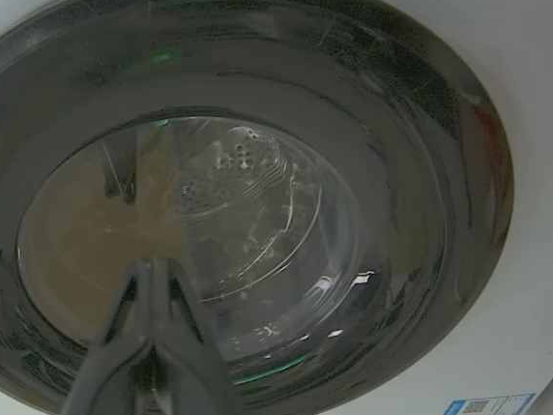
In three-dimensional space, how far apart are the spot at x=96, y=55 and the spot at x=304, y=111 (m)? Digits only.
0.149

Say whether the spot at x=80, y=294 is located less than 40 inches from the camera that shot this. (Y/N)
Y

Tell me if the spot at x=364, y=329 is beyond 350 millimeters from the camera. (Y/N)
Y

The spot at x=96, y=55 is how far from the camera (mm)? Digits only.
280

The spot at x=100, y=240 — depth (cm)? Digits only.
45.0

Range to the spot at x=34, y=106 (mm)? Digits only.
289

